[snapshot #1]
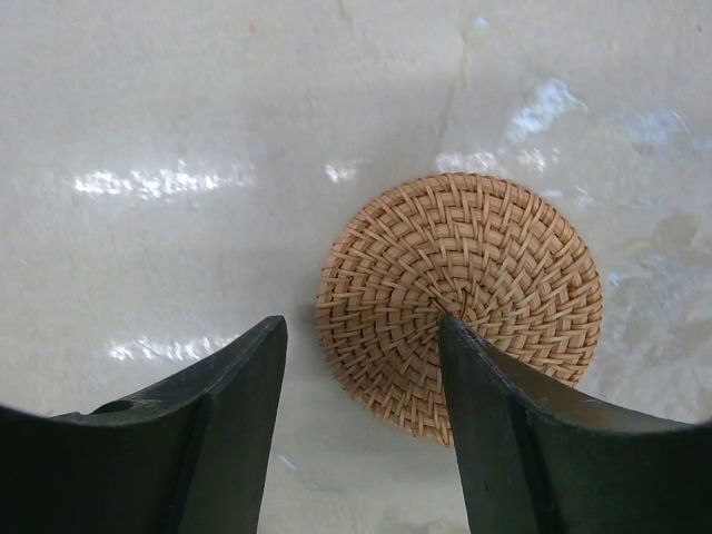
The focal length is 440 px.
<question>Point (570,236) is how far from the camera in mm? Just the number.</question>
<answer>147</answer>
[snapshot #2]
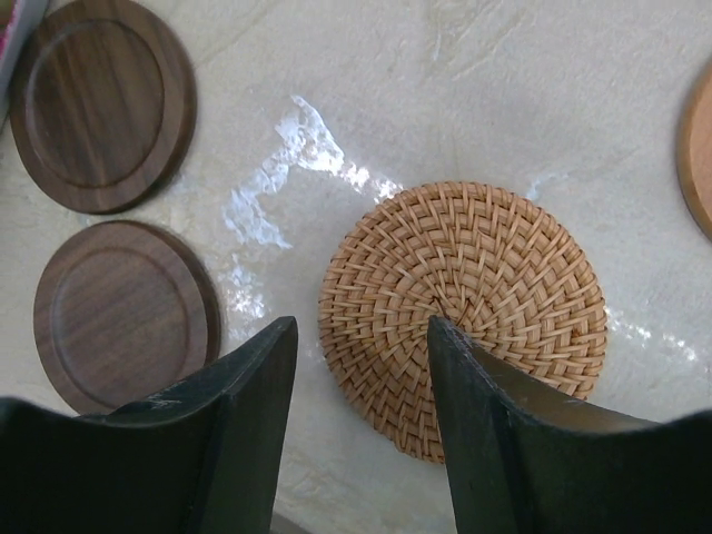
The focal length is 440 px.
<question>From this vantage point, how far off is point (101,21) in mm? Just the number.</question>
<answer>179</answer>
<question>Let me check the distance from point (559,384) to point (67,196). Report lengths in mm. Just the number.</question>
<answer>210</answer>
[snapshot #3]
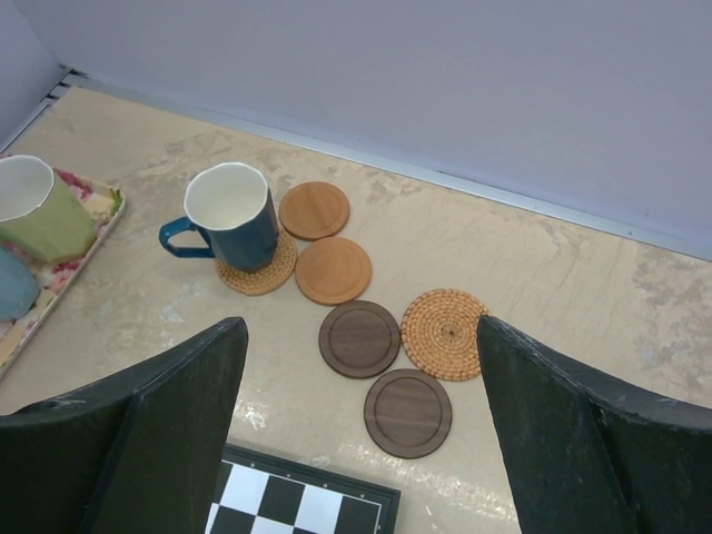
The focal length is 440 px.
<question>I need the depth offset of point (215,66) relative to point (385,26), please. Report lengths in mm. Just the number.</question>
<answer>133</answer>
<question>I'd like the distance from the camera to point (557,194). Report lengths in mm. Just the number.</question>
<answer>582</answer>
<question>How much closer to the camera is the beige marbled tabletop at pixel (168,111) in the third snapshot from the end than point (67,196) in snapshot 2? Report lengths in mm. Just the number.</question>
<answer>37</answer>
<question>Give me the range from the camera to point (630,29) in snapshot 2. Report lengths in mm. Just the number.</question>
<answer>140</answer>
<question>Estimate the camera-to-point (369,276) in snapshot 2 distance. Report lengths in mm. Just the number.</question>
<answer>157</answer>
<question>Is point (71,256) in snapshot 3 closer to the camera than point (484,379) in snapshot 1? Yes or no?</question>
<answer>no</answer>
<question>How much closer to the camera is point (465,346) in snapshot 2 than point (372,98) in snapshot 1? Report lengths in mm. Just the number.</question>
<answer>35</answer>
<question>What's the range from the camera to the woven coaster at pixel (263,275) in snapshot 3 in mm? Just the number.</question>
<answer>519</answer>
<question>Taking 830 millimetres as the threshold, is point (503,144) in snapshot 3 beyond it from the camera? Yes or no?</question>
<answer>no</answer>
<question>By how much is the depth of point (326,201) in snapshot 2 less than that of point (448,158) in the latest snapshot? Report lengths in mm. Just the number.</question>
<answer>432</answer>
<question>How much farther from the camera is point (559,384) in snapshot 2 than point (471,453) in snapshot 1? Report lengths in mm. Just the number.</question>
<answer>39</answer>
